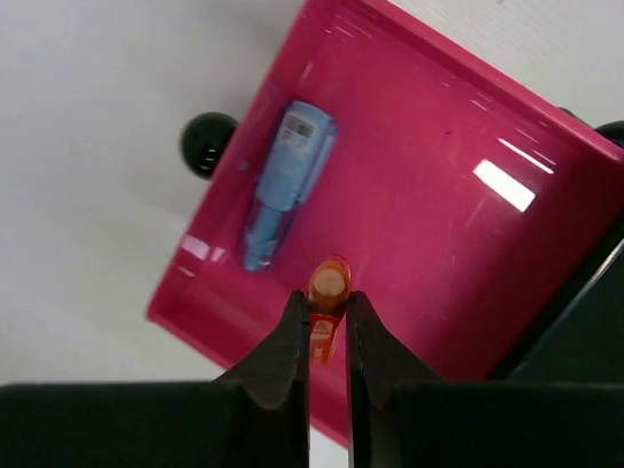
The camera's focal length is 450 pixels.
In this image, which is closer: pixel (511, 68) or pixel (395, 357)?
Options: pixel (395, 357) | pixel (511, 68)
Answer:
pixel (395, 357)
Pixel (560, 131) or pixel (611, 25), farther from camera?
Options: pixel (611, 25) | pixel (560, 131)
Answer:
pixel (611, 25)
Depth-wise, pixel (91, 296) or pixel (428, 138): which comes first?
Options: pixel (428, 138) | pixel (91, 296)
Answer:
pixel (428, 138)
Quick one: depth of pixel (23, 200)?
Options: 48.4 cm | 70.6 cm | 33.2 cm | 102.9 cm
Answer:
33.2 cm
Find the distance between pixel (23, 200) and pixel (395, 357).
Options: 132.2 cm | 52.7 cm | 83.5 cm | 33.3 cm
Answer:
33.3 cm
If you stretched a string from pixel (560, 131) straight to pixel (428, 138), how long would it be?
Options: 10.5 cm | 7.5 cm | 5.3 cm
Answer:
5.3 cm
